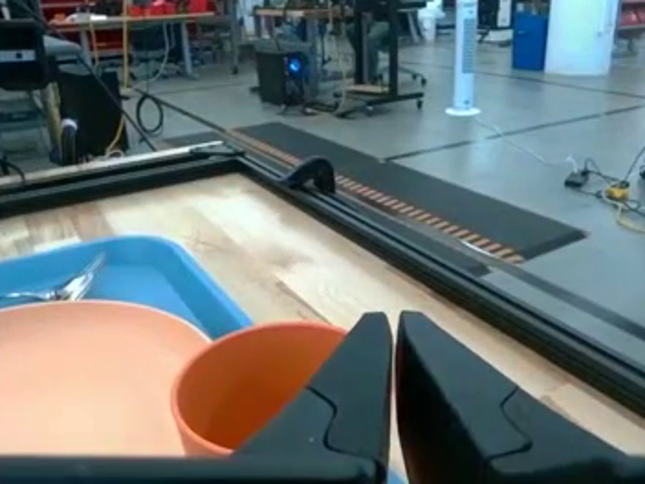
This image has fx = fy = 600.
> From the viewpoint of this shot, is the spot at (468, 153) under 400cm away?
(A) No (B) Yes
B
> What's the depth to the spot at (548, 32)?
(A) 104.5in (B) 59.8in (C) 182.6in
C
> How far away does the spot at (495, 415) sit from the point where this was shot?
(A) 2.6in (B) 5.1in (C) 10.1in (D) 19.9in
A
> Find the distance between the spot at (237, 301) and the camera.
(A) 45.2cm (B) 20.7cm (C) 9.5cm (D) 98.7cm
A
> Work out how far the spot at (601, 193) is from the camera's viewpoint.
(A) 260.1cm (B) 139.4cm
A
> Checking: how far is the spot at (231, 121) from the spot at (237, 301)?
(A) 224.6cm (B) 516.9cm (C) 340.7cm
C
